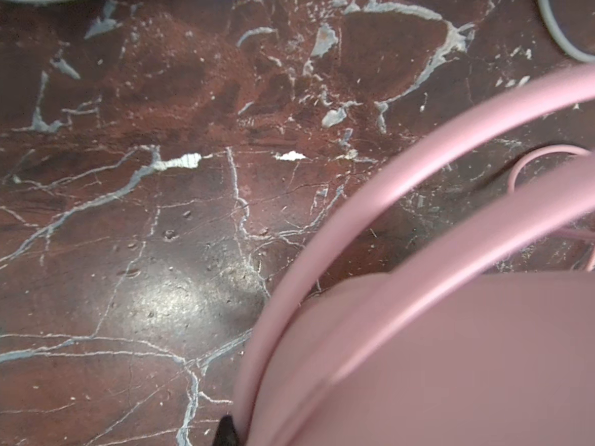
Prompt: distance camera the spot at pixel [159, 377]
Response: 17.2 cm

Prompt: checking depth order, the spot at pixel [66, 308] or the spot at pixel [50, 89] nearer the camera?
Response: the spot at pixel [50, 89]

Prompt: What's the z-distance of the spot at pixel [401, 21] from the camera?
Response: 17.5 cm

Prompt: So how far away from us is the spot at pixel [548, 44] in this picture?
Response: 21.8 cm

Prompt: Say which is more distant from the camera: the spot at pixel [172, 58] or the spot at pixel [170, 375].
Response: the spot at pixel [170, 375]

Prompt: Find the real distance, not the image one, between the spot at pixel [50, 89] and the spot at pixel [170, 375].
Response: 14.0 cm

Prompt: What's the straight distance from the spot at pixel [548, 44] over to the spot at pixel [401, 21]?
Response: 9.9 cm

